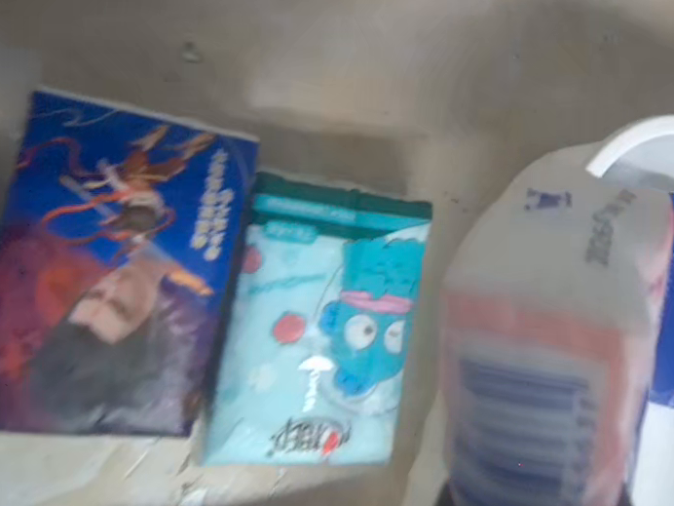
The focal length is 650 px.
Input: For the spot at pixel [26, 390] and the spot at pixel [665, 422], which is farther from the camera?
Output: spot at pixel [665, 422]
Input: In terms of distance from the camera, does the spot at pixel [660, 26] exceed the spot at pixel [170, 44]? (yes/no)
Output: yes
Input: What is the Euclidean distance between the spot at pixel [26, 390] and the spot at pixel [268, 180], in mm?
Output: 67
